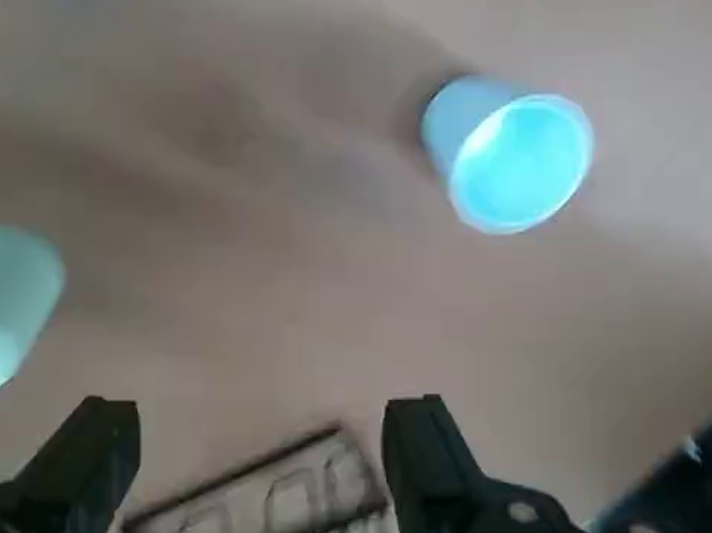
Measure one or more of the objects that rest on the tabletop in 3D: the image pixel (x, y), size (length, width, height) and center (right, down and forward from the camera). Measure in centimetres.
1. light blue cup: [506, 157]; [7.6, 7.5, 7.8]; [8.1, -7.5, 34.8] cm

